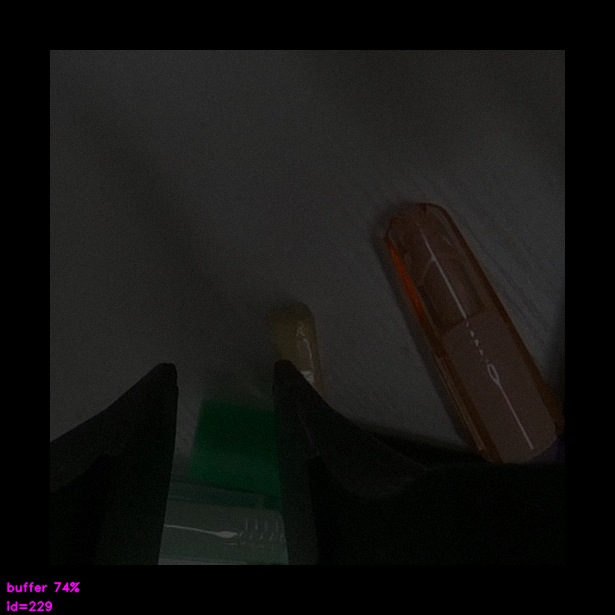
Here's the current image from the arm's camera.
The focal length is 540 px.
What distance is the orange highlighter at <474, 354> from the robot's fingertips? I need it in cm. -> 7.4 cm
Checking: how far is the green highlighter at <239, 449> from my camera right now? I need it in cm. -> 16.2 cm
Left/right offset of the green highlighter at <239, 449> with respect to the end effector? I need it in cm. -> 0.4 cm right
